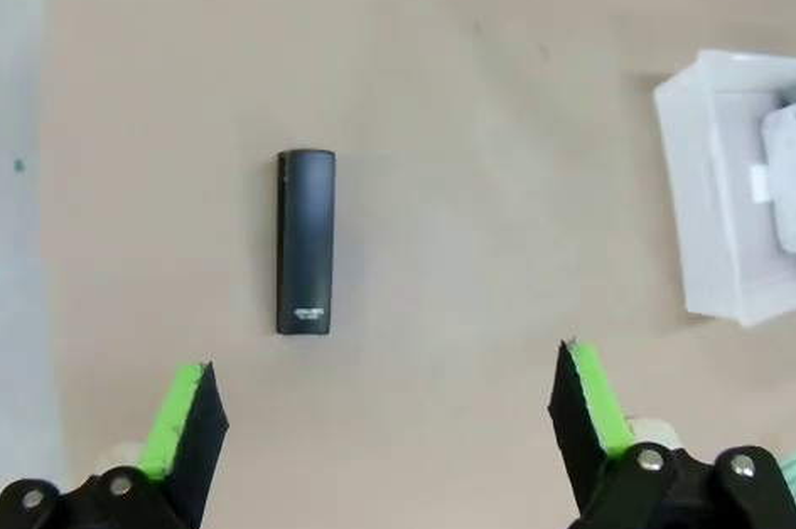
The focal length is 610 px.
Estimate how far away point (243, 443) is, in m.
0.374
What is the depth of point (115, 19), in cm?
39.3
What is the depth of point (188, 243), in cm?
38.4
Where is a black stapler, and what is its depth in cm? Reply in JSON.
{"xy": [306, 265], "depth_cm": 35.3}
